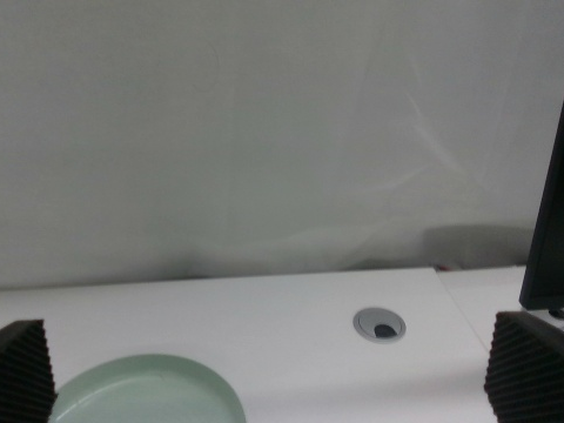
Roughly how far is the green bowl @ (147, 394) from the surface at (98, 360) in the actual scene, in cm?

Approximately 7.2 centimeters.

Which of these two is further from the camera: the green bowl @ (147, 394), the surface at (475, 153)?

It's the surface at (475, 153).

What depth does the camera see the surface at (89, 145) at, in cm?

Around 55.7 centimeters.

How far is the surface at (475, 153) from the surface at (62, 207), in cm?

Roughly 49.9 centimeters.

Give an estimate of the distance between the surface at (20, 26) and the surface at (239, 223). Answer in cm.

Around 31.4 centimeters.

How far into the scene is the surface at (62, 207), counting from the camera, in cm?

Looks like 58.5 centimeters.

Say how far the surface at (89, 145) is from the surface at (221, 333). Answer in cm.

Roughly 24.5 centimeters in a straight line.

